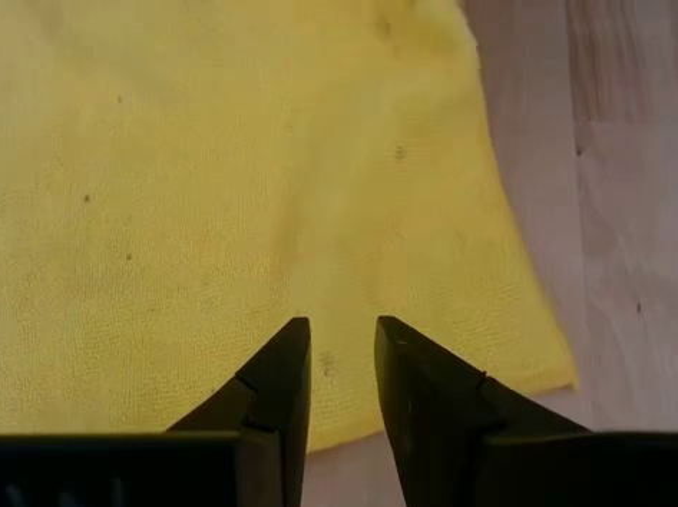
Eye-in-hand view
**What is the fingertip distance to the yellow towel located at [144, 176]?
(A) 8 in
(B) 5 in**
B

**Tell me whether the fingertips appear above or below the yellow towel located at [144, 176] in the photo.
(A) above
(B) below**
B

